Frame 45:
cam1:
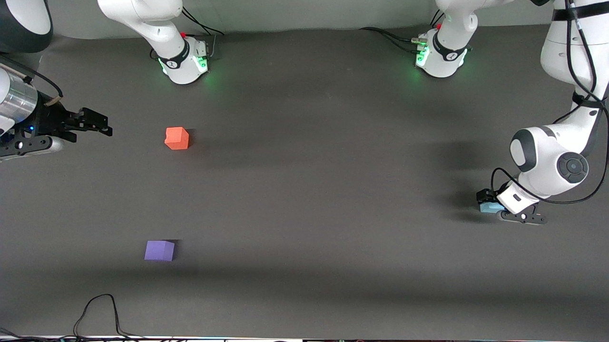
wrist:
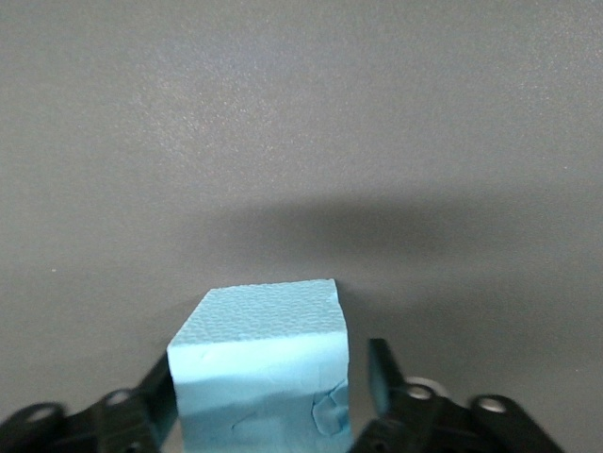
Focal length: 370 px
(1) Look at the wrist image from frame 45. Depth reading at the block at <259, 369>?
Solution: 113 millimeters
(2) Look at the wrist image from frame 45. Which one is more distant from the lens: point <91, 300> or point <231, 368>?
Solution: Point <91, 300>
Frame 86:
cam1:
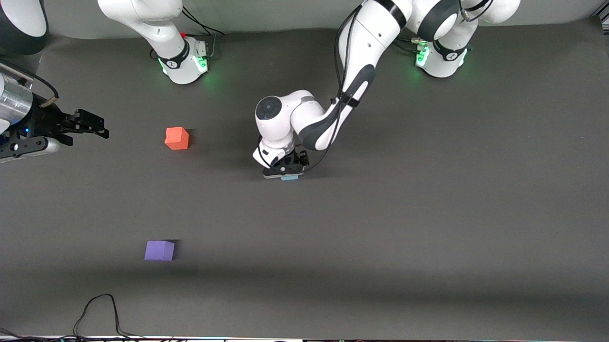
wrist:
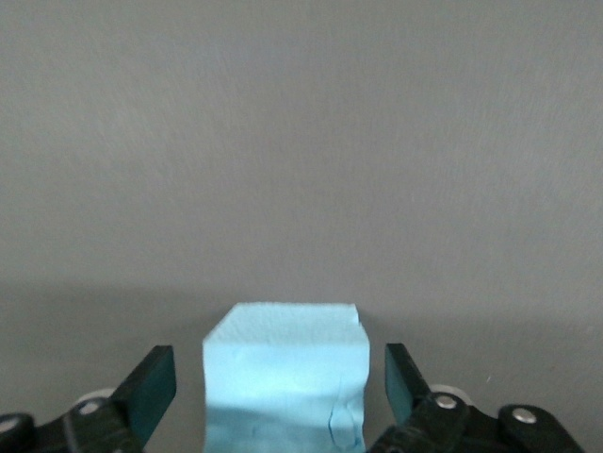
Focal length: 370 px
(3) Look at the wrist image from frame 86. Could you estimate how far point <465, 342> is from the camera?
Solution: 180 millimeters
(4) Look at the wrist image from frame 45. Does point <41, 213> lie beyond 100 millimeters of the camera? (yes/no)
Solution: Yes
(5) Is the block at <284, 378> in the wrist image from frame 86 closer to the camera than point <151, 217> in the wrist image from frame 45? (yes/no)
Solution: Yes
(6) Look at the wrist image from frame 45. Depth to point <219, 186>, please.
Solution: 164 millimeters
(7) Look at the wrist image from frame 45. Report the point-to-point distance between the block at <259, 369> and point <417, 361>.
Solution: 96 millimeters
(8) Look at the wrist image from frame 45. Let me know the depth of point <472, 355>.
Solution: 176 millimeters
